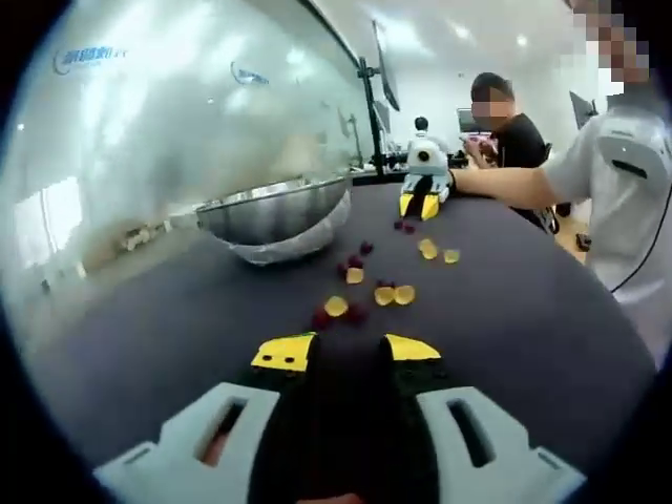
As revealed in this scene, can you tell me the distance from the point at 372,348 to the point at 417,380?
6.2 cm

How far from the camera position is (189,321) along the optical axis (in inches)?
6.63

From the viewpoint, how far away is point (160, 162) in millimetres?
404

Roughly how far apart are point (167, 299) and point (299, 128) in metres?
1.133

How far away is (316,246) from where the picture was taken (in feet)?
0.771

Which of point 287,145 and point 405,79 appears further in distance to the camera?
point 405,79

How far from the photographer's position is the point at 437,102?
2.776 m

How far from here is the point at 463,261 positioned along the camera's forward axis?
208mm

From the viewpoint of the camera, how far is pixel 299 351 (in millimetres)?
90

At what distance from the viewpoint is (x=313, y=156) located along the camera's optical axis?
4.236ft

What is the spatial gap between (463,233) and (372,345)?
224 millimetres

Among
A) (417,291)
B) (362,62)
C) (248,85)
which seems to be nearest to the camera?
(417,291)

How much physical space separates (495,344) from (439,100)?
383.3 cm

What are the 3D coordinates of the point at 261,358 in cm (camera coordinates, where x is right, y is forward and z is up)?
(-3.5, 8.1, -4.9)

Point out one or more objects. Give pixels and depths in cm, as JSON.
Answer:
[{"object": "steel bowl", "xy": [275, 215], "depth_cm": 18.6}]

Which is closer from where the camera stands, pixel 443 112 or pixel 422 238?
pixel 422 238

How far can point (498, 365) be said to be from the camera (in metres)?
0.089

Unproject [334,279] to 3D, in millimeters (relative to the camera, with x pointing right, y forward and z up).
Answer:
(-8, 218, -35)
